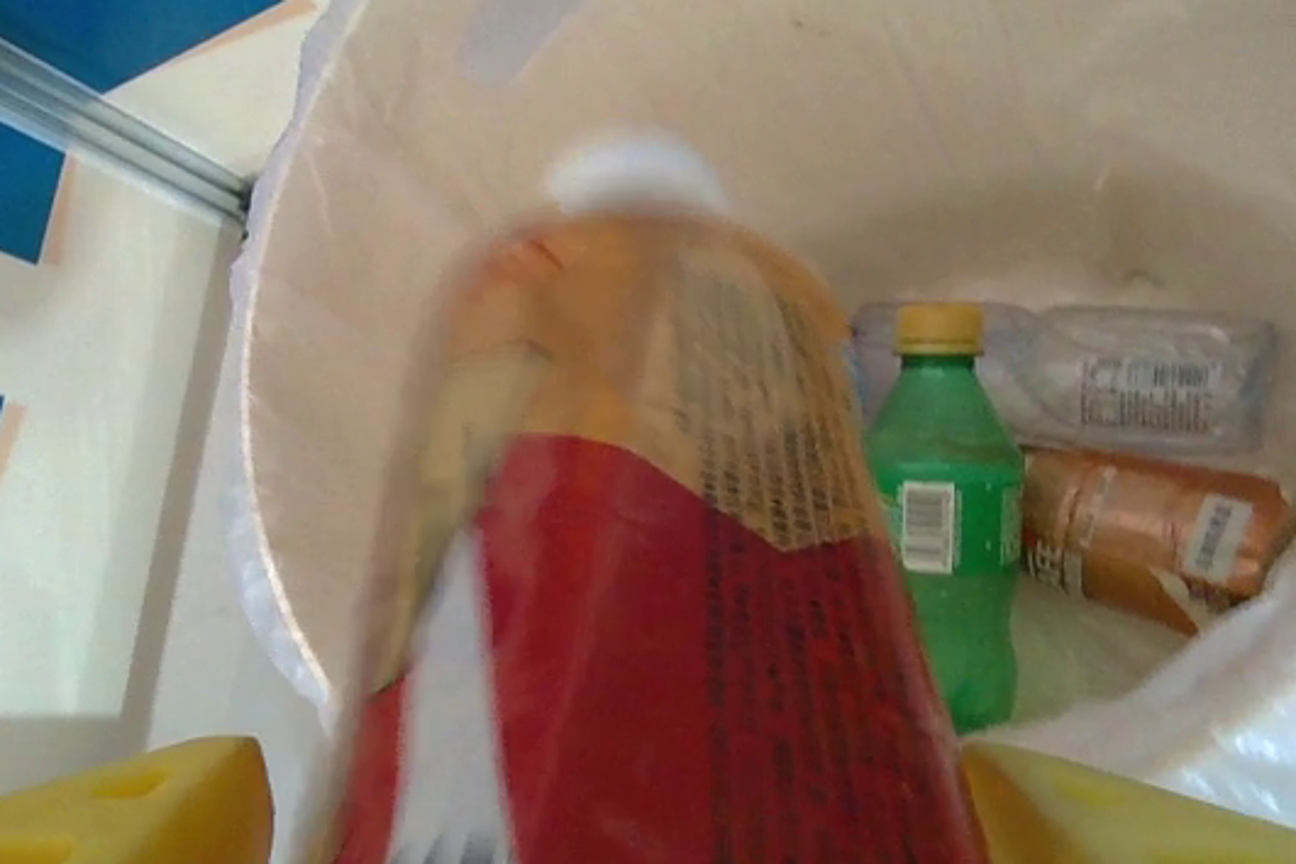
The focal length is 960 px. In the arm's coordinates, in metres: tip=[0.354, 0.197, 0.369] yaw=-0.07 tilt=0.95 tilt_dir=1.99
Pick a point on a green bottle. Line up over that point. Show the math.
Green bottle: at (945, 457)
Spot straight below the gripper: (609, 787)
Gap right in the picture: about -0.022 m, ignoring height (the point only appears right of the landing spot because of the viewpoint)
Gap up in the picture: about 0.108 m
Picture right, in the arm's axes = (cos(yaw), sin(yaw)) = (cos(-0.07), sin(-0.07)) = (0.998, -0.070)
Picture up, in the arm's axes = (-sin(yaw), cos(yaw)) = (0.070, 0.998)
Move = gap right * picture right + gap up * picture up = -0.022 * (0.998, -0.070) + 0.108 * (0.070, 0.998) = (-0.014, 0.109) m
New position = tip + move = (0.354, 0.197) + (-0.014, 0.109) = (0.340, 0.306) m
Distance to move = sqrt((-0.014)^2 + 0.109^2) = 0.110 m
Lined up already (within 0.02 m)? 0.110 >= 0.02, so no
